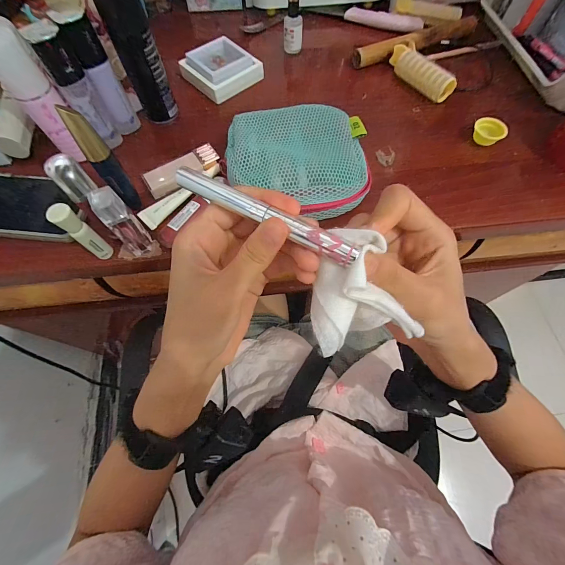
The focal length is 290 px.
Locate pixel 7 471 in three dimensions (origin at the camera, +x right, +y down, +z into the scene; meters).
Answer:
(-0.559, 0.384, 0.587)

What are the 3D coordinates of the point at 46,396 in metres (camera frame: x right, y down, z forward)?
(-0.554, 0.268, 0.677)

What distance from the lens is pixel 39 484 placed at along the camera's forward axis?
2.122 feet

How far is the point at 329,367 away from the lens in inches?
16.68

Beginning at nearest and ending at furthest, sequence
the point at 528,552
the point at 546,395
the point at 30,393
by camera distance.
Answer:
the point at 528,552
the point at 30,393
the point at 546,395

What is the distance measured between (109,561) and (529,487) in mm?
359

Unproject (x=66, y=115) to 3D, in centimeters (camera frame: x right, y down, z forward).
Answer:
(-17.3, -13.3, 23.1)

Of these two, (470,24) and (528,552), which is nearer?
(528,552)

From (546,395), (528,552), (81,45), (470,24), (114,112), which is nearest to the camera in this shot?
(528,552)

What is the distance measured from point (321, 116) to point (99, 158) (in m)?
0.237

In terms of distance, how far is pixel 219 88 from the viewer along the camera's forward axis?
39.4 cm

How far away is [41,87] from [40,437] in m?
0.731

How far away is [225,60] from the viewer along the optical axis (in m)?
0.412

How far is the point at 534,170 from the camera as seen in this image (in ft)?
1.176

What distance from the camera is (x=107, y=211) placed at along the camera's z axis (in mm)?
250

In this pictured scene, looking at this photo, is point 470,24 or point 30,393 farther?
point 30,393

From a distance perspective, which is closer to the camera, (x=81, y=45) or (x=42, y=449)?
(x=81, y=45)

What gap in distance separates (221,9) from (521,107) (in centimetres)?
50.3

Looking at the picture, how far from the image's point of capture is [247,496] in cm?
25.0

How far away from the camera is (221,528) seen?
22.1 cm

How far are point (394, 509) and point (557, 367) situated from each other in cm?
123.3

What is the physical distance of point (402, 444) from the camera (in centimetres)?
38.3

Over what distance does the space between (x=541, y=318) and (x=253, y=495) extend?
1313mm
